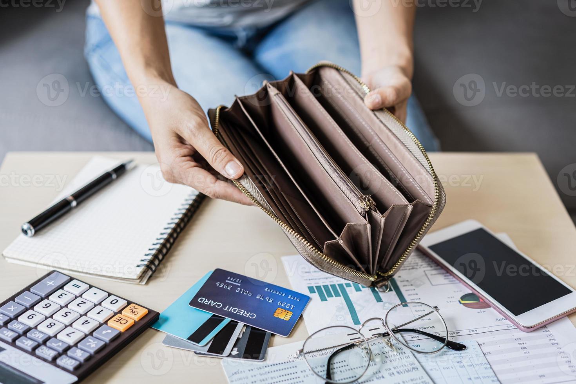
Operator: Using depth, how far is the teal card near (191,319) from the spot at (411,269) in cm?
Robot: 19.8
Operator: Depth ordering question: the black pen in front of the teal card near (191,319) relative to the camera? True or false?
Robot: False
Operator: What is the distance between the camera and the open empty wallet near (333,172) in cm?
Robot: 48.2
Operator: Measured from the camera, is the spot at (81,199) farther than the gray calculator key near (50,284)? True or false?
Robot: True
